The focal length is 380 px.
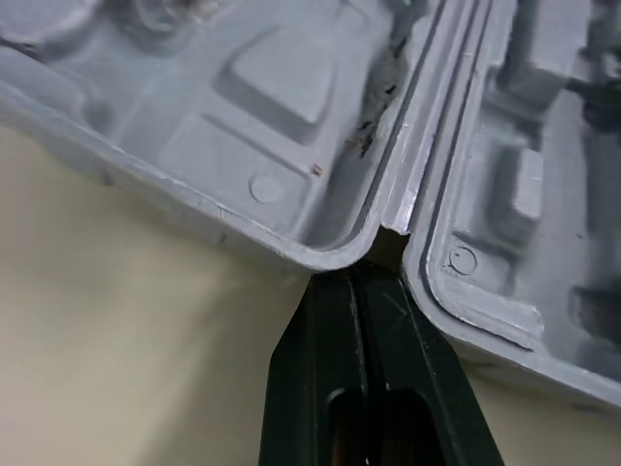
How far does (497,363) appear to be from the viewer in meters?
0.078

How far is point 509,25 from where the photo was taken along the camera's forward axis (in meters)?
0.122

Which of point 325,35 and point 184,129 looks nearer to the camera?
point 184,129

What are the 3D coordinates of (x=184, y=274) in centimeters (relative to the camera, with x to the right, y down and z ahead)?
(-3.1, 0.9, 9.0)

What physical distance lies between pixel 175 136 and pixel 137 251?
0.029m

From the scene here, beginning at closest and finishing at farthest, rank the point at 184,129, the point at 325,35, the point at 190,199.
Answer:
the point at 190,199 → the point at 184,129 → the point at 325,35

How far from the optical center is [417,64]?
10.3 centimetres

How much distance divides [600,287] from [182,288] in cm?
11.2

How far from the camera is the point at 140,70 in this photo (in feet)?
0.298

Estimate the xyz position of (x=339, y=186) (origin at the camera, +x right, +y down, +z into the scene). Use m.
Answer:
(0.006, -0.012, 0.092)

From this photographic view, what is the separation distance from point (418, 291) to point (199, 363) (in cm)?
5.1

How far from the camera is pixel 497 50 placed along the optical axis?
4.46 inches

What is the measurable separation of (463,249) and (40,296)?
0.104m

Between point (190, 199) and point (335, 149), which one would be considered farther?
point (335, 149)

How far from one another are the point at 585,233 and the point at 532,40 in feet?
0.214

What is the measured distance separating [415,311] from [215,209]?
0.135 feet

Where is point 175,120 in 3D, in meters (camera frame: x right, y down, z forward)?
(-0.033, -0.028, 0.091)

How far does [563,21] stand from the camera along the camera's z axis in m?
0.132

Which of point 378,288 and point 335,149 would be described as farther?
point 335,149

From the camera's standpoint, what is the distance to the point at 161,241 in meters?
0.091

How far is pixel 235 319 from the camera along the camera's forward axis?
9.0cm

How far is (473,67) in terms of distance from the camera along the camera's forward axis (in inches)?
4.22

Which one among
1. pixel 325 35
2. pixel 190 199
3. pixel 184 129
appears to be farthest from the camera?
pixel 325 35
